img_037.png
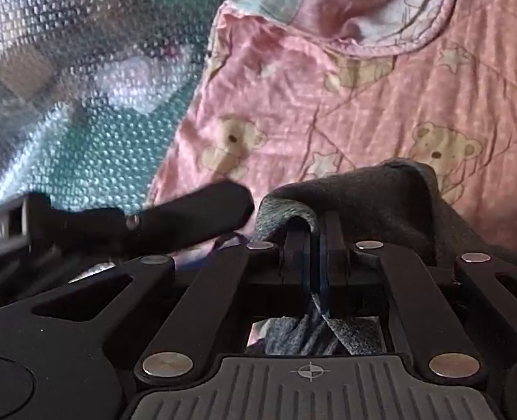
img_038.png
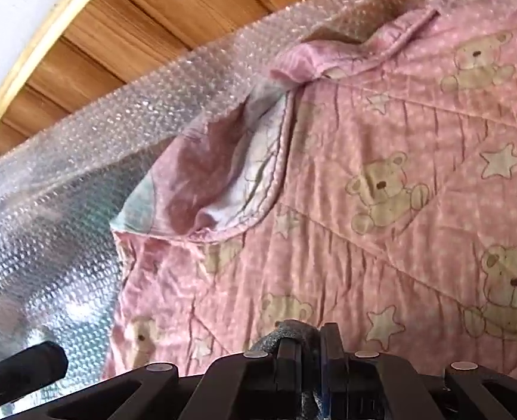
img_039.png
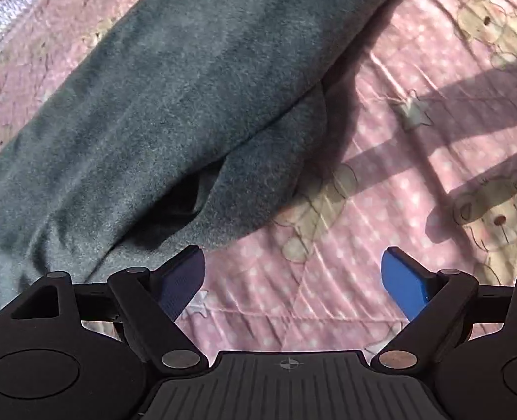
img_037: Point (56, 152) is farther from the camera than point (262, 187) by 15.4cm.
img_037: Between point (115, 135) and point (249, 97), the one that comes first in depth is point (249, 97).
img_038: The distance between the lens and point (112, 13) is 37.1cm.
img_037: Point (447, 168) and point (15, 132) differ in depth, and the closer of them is point (447, 168).
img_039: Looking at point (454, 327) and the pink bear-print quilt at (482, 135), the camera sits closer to point (454, 327).
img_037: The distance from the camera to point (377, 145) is 35.8cm.
